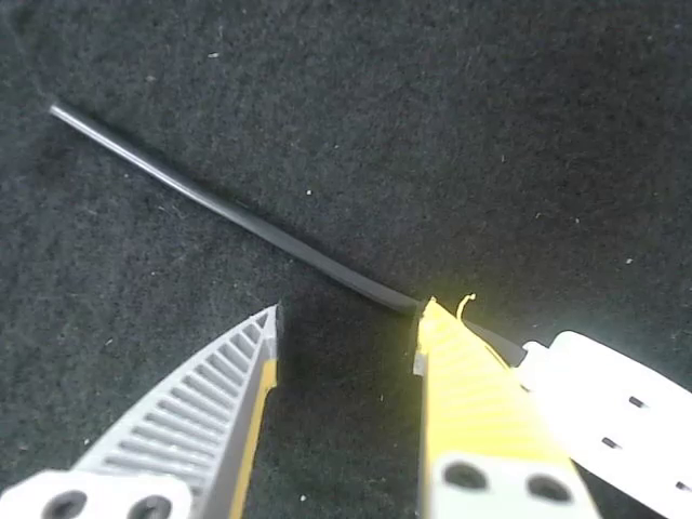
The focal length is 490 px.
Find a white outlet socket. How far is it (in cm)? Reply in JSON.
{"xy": [616, 415], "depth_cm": 11.8}
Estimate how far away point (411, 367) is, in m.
0.13
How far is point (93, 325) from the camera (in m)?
0.12
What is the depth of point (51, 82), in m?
0.12
